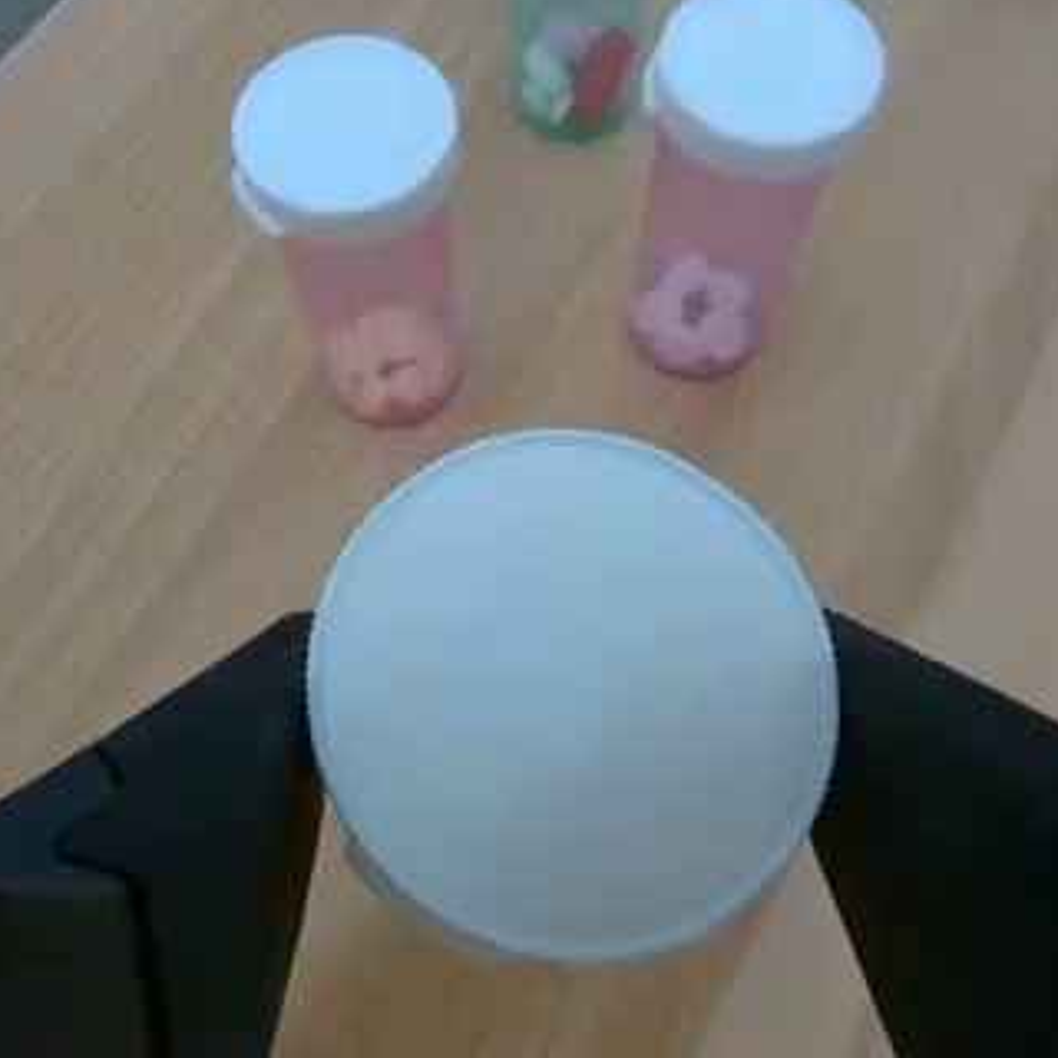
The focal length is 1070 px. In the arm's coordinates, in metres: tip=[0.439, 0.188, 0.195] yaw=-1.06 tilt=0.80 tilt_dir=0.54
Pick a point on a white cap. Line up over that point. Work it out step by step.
White cap: at (580, 692)
Spot straight below the gripper: (553, 659)
Error right in the image: about 0.001 m
Error up in the image: about -0.008 m
Image right, in the arm's axes = (cos(yaw), sin(yaw)) = (cos(-1.06), sin(-1.06)) = (0.489, -0.872)
Image up, in the arm's axes = (-sin(yaw), cos(yaw)) = (0.872, 0.489)
Move = error right * image right + error up * image up = 0.001 * (0.489, -0.872) + (-0.008) * (0.872, 0.489) = (-0.006, -0.005) m
New position = tip + move = (0.439, 0.188) + (-0.006, -0.005) = (0.433, 0.183) m
Distance to move = sqrt((-0.006)^2 + (-0.005)^2) = 0.008 m
Lined up to begin with (within 0.02 m)? 0.008 < 0.02, so yes
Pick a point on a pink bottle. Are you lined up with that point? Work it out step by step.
Pink bottle: at (345, 127)
Spot straight below the gripper: (553, 659)
Error right in the image: about -0.022 m
Error up in the image: about 0.061 m
Image right, in the arm's axes = (cos(yaw), sin(yaw)) = (cos(-1.06), sin(-1.06)) = (0.489, -0.872)
Image up, in the arm's axes = (-sin(yaw), cos(yaw)) = (0.872, 0.489)
Move = error right * image right + error up * image up = -0.022 * (0.489, -0.872) + 0.061 * (0.872, 0.489) = (0.042, 0.049) m
New position = tip + move = (0.439, 0.188) + (0.042, 0.049) = (0.481, 0.237) m
Distance to move = sqrt(0.042^2 + 0.049^2) = 0.065 m
Lined up (within 0.02 m)? 0.065 >= 0.02, so no
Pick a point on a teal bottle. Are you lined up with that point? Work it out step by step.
Teal bottle: at (593, 34)
Spot straight below the gripper: (553, 659)
Error right in the image: about 0.013 m
Error up in the image: about 0.113 m
Image right, in the arm's axes = (cos(yaw), sin(yaw)) = (cos(-1.06), sin(-1.06)) = (0.489, -0.872)
Image up, in the arm's axes = (-sin(yaw), cos(yaw)) = (0.872, 0.489)
Move = error right * image right + error up * image up = 0.013 * (0.489, -0.872) + 0.113 * (0.872, 0.489) = (0.105, 0.044) m
New position = tip + move = (0.439, 0.188) + (0.105, 0.044) = (0.544, 0.232) m
Distance to move = sqrt(0.105^2 + 0.044^2) = 0.114 m
Lined up (within 0.02 m)? 0.114 >= 0.02, so no
